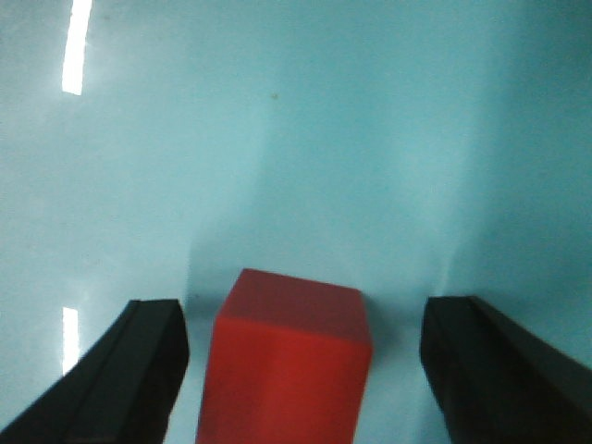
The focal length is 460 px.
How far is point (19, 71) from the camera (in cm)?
14.1
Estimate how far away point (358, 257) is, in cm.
14.0
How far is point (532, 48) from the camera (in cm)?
12.5
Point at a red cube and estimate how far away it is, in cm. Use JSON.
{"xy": [290, 351], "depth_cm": 10.4}
